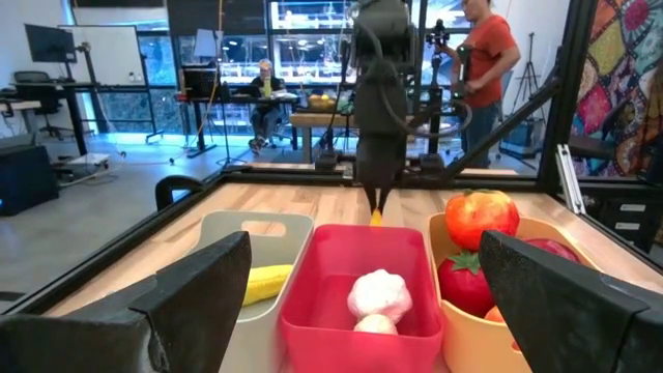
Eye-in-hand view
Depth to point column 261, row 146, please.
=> 4.13 metres.
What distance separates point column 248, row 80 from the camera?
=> Maybe 3.91 metres.
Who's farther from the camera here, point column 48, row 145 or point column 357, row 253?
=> Point column 48, row 145, by depth.
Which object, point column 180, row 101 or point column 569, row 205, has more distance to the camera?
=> The farther one is point column 180, row 101.
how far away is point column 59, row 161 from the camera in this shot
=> Close to 3.38 metres.
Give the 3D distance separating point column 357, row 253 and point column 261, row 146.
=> Just about 3.87 metres.
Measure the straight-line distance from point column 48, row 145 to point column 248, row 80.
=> Close to 2.44 metres.
